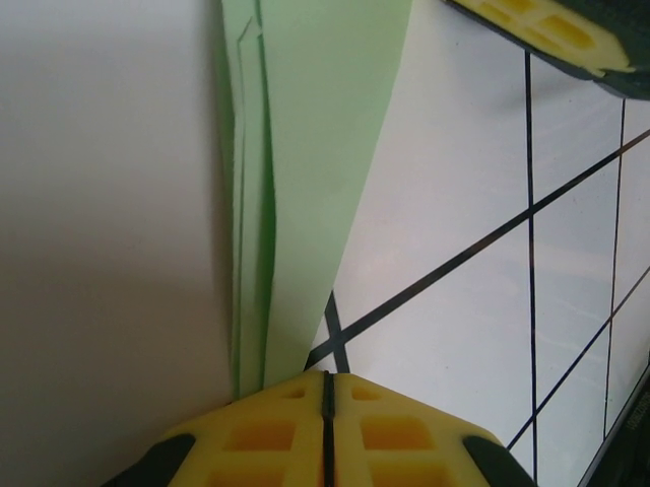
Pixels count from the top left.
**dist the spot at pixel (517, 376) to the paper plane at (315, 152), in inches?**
5.5 inches

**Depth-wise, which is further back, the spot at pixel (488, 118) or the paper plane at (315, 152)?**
the spot at pixel (488, 118)

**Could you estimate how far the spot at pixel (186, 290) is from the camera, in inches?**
2.8 inches

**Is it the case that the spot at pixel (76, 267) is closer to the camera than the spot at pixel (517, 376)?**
yes

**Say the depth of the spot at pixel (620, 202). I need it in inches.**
8.6 inches

